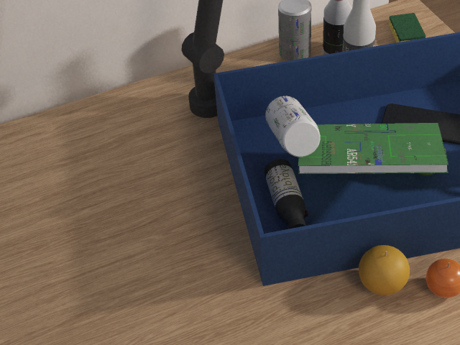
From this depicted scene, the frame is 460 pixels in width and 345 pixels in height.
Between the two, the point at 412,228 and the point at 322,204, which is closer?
the point at 412,228

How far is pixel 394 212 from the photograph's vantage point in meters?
1.253

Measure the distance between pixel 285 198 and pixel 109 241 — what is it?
0.307 m

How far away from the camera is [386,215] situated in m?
1.253

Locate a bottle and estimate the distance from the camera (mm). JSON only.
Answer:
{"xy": [285, 193], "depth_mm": 1386}

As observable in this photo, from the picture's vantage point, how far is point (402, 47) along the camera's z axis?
5.067 ft

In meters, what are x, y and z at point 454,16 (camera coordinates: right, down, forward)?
(0.856, -0.596, 3.159)

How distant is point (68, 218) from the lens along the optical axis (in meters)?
1.446

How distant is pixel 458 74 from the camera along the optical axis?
1.621m

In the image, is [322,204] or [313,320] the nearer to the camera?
[313,320]

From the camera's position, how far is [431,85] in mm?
1628

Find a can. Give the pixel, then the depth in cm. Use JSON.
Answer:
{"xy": [295, 29], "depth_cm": 164.8}

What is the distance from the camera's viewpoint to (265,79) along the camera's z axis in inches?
60.48

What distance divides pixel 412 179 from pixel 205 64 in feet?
1.396

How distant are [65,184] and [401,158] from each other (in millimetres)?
601

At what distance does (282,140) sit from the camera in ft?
4.395

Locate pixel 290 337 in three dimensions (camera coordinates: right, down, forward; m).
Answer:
(0.092, 0.249, 1.252)

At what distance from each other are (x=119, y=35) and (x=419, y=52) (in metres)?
0.623

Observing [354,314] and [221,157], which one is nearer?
[354,314]
